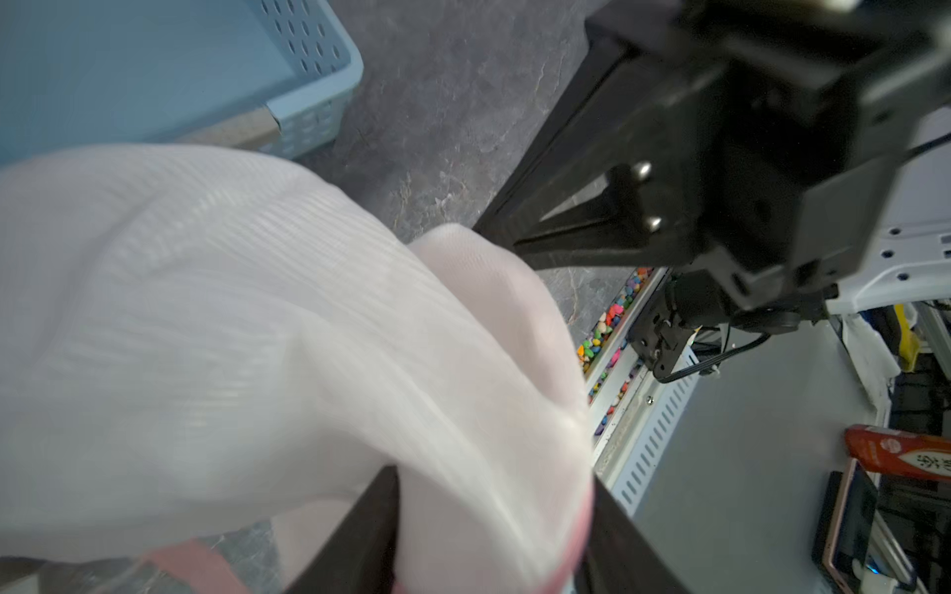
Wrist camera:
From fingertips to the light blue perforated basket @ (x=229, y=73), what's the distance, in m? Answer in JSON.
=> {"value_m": 0.313}
